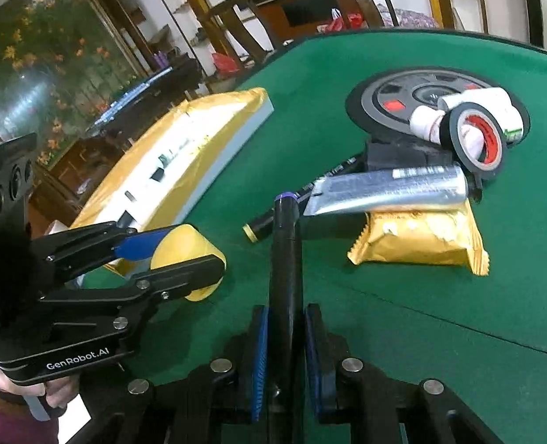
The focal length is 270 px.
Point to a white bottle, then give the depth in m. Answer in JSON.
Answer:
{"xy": [495, 111], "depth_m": 0.150}

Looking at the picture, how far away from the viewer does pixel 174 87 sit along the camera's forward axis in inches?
61.28

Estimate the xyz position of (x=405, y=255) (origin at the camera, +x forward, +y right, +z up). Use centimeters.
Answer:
(13.1, 7.0, -1.7)

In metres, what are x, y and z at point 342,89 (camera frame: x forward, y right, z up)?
(0.311, 0.086, 0.171)

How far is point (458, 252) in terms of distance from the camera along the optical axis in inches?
4.46

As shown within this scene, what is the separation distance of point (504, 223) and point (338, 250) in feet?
0.367

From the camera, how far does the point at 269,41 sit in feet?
7.184

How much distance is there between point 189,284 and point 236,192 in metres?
0.124

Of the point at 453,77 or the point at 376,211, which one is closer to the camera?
the point at 376,211

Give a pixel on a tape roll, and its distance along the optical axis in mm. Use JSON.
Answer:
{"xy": [478, 142], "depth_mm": 130}

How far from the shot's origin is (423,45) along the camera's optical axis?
35.8 centimetres

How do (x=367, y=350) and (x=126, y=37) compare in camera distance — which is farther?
(x=126, y=37)

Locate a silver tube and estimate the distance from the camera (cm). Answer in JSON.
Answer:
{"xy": [390, 190], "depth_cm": 12.8}

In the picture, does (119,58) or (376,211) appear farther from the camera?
(119,58)

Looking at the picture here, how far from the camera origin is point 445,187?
117mm

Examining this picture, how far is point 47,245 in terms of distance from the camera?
13.7 cm

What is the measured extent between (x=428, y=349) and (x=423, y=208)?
7.0cm

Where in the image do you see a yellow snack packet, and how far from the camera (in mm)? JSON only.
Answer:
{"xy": [416, 238], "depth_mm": 123}

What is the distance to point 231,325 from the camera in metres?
0.155

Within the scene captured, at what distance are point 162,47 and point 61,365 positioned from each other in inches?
140.52

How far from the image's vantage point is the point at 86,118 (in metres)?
2.184
